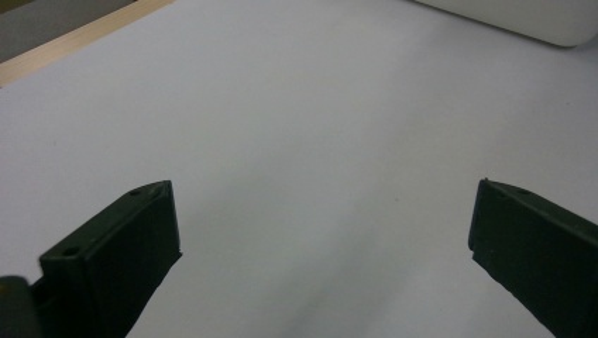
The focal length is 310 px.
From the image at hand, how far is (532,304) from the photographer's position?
2.88 inches

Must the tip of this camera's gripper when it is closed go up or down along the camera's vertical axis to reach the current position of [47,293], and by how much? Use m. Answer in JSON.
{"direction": "down", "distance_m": 0.016}

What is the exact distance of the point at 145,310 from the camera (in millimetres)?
169

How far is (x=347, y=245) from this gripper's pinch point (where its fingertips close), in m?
0.082

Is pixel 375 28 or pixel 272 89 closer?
pixel 272 89

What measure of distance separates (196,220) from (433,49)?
25.7 cm

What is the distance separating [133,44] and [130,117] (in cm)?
11.8

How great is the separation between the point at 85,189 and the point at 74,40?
0.264 meters

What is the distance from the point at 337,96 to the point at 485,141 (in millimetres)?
117

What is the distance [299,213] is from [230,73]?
16.1 centimetres

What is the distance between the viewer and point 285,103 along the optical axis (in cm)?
25.8

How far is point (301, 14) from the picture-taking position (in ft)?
1.109

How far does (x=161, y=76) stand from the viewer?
0.954 feet

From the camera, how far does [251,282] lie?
0.174 m

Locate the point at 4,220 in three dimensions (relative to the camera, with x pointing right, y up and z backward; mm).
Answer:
(-202, -35, -209)

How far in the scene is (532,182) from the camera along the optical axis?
198 mm

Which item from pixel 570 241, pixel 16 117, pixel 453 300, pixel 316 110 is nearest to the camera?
pixel 570 241

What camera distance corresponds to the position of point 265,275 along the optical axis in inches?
6.94

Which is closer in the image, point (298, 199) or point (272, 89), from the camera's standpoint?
point (298, 199)

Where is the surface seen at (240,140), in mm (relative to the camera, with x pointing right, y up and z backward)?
(-45, 23, -238)

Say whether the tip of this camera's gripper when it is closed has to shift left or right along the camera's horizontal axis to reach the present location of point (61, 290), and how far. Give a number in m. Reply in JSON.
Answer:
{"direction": "left", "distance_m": 0.055}

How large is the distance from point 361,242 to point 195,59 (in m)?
0.240

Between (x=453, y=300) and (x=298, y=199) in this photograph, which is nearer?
(x=453, y=300)

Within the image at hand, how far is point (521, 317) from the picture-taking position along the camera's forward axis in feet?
0.507

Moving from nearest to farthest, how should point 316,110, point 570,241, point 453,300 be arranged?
point 570,241
point 453,300
point 316,110

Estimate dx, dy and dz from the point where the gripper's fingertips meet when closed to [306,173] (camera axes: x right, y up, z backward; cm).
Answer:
(-0.4, 0.4, -10.1)

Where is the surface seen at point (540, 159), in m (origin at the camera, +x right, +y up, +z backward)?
(0.166, 0.007, -0.208)
